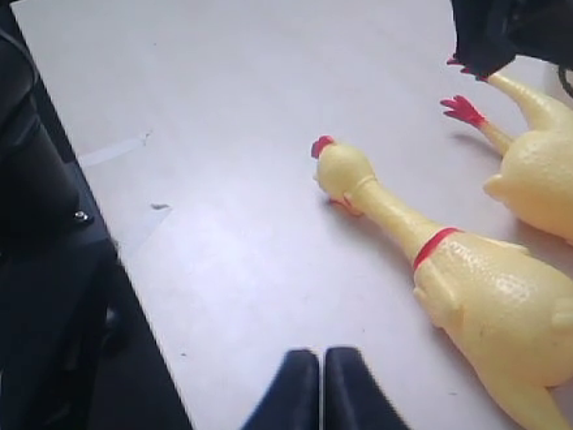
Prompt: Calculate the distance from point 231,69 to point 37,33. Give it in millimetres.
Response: Roughly 273 millimetres.

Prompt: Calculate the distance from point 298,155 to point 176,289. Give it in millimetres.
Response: Roughly 181 millimetres.

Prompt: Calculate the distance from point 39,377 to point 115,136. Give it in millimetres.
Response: Roughly 267 millimetres.

